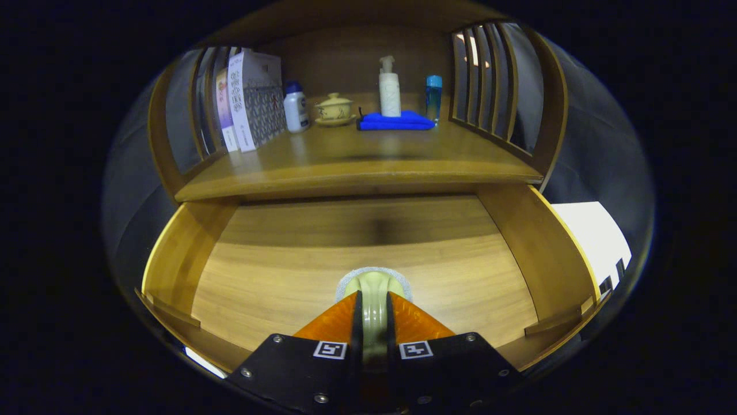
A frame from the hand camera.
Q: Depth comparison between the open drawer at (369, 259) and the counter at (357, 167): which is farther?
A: The open drawer
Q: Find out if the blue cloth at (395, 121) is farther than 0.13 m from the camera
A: Yes
